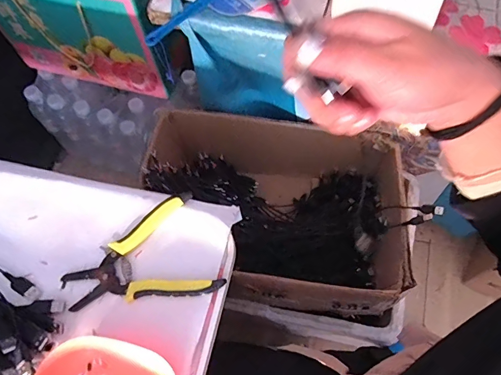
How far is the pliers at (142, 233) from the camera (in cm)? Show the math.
Edge pixels: (69, 311), (189, 195)
Actual size parallel to the image plane: about 18.1 cm
Size in pixels = sqrt((189 - 69)^2 + (311 - 195)^2) = 167 px
Focal length: about 400 px
Depth = focal length * actual size / size in pixels = 400 * 18.1 / 167 = 43.4 cm
